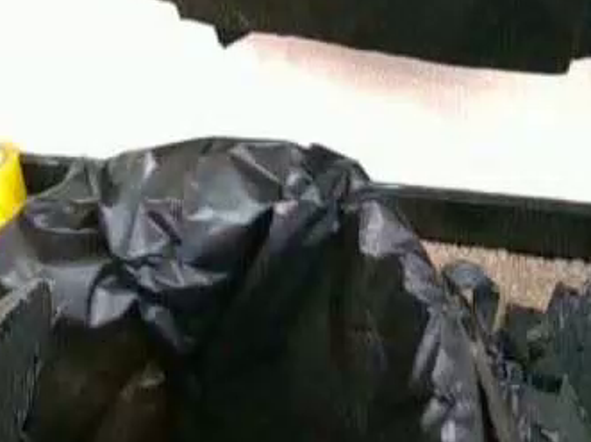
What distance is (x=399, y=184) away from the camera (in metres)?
0.562

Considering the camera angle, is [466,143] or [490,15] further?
[466,143]

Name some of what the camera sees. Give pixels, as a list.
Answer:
- garbage bag (259,359)

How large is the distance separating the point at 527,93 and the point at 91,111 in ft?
1.404

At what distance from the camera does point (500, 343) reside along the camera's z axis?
0.518 m

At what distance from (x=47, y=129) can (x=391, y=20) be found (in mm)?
460

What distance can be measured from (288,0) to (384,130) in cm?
16.7

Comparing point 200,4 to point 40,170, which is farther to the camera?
point 40,170

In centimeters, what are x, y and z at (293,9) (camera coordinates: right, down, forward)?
(-0.2, -10.4, 39.5)

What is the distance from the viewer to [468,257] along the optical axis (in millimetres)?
560

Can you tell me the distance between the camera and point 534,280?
54.2cm

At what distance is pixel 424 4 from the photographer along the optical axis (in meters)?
0.358

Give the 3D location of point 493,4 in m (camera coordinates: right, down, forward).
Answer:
(0.109, -0.090, 0.345)

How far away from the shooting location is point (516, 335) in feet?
1.697

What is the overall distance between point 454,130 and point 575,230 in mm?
127

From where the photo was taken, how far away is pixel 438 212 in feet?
1.835

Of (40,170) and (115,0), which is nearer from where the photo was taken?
(115,0)

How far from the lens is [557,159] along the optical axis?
1.629 ft
